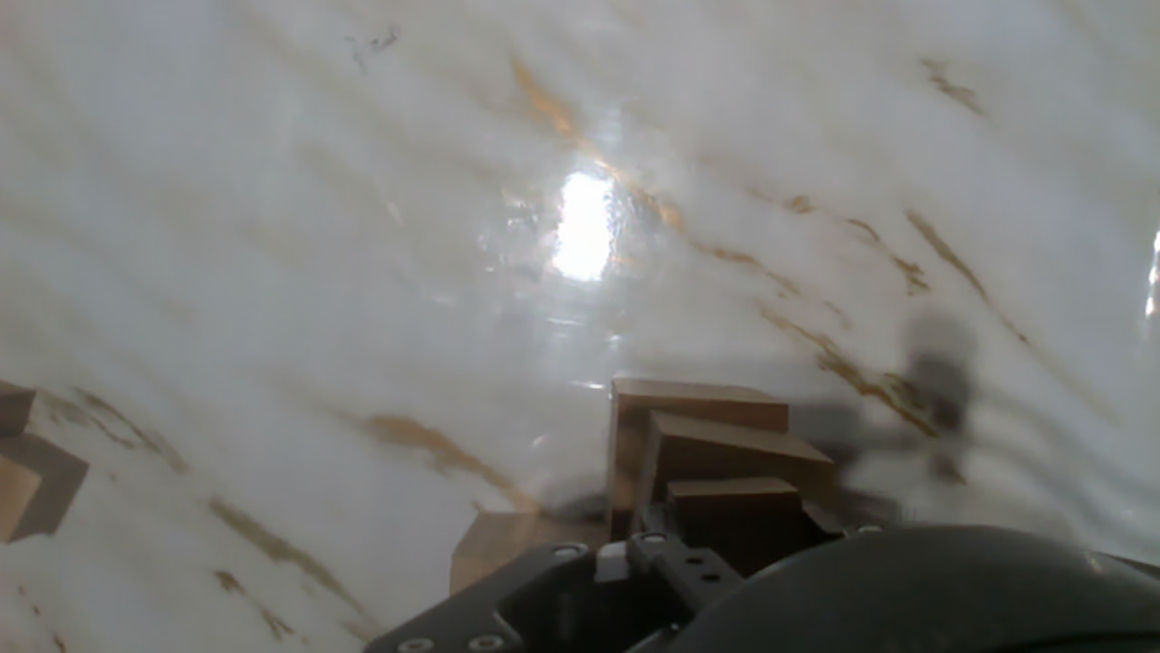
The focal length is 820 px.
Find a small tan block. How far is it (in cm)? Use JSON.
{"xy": [42, 470], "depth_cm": 31.8}
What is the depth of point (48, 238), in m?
0.340
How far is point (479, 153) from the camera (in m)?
0.337
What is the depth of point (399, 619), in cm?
34.2
